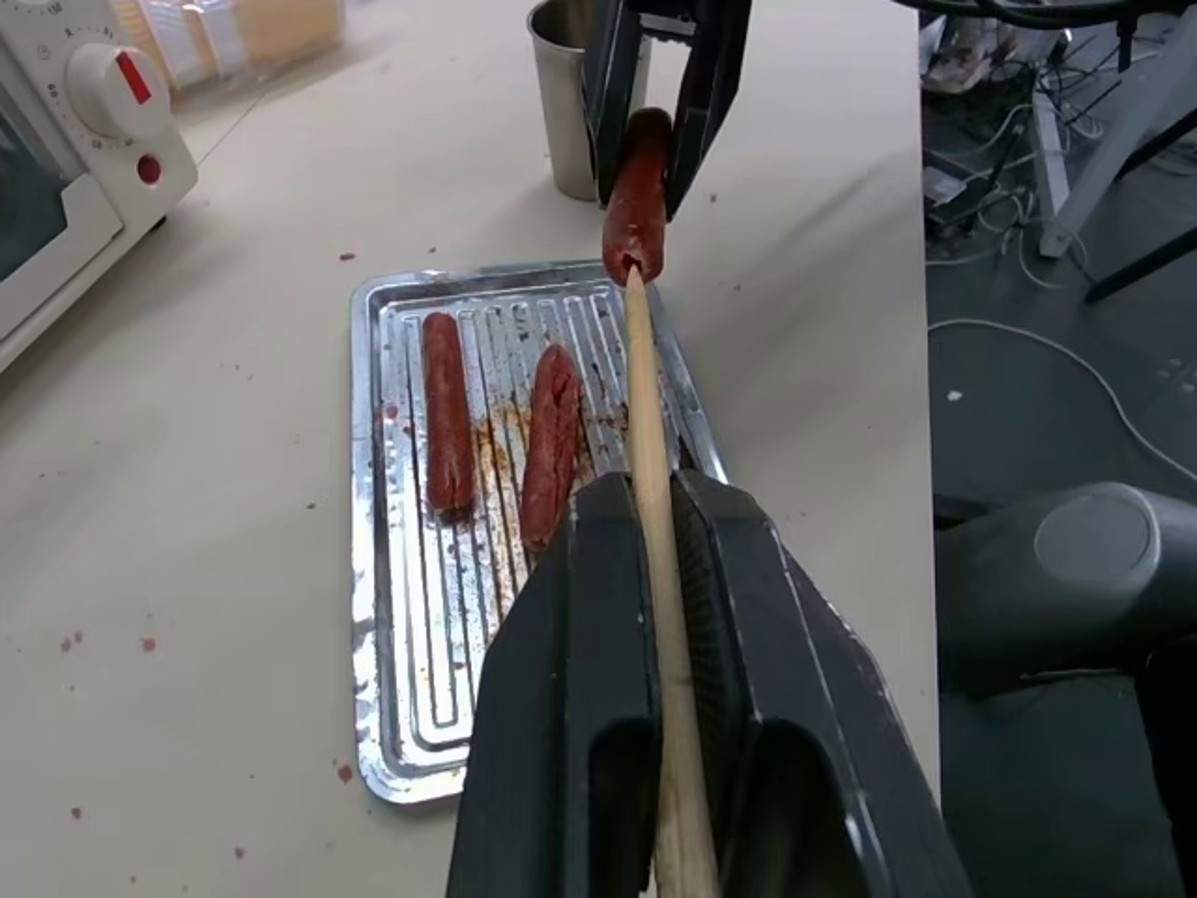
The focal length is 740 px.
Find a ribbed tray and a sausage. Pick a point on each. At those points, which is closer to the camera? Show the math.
Ribbed tray: at (438, 584), depth: about 26.0 cm
Sausage: at (633, 229), depth: about 17.7 cm
Comparison: 17.7 < 26.0
Closer to the camera: sausage
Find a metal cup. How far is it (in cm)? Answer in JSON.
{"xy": [563, 73], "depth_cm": 33.4}
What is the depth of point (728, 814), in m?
0.06
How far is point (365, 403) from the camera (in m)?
0.30
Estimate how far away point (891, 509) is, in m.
0.27
